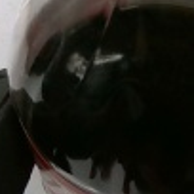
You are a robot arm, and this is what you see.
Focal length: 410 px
please estimate depth for the bottle seen at (175, 118)
A. 4.9 in B. 1.2 in C. 2.5 in D. 9.8 in
C. 2.5 in
How far from the camera would you say pixel (42, 105) is?
A. 0.7 in B. 2.9 in C. 5.8 in D. 1.4 in
B. 2.9 in
How far off is pixel (40, 35) from whoever took this picture?
A. 1.4 in B. 2.9 in C. 0.7 in D. 5.9 in
B. 2.9 in
